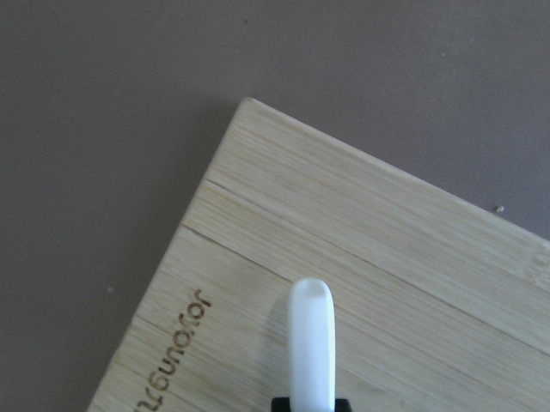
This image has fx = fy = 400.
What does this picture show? It shows a light wooden board with dark lettering on a plain dark greyish surface, with a white, rounded, elongated object over the board at the bottom of the view.
Depth reading at the spot at (x=307, y=121) (centimeters)? Answer in JSON. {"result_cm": 18.7}
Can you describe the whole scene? A light wooden board with visible grain lies at an angle on a dark grey-brown surface, with brown lettering near one of its edges. A smooth white object with a rounded end reaches up over the board from the bottom of the picture, with small black parts beside its base. The surface around the board is mostly bare apart from a few tiny specks.
